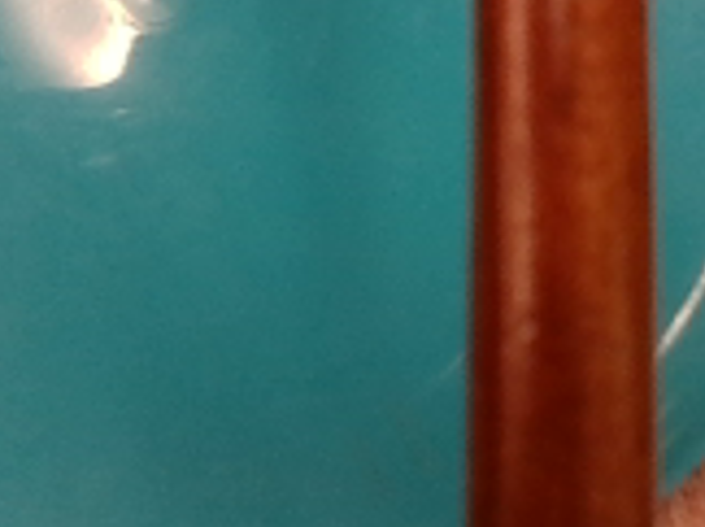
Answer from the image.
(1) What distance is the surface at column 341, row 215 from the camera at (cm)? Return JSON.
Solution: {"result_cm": 16.6}
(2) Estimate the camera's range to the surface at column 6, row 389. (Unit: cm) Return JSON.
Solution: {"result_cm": 17.3}
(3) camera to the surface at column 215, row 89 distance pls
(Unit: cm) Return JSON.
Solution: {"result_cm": 16.4}
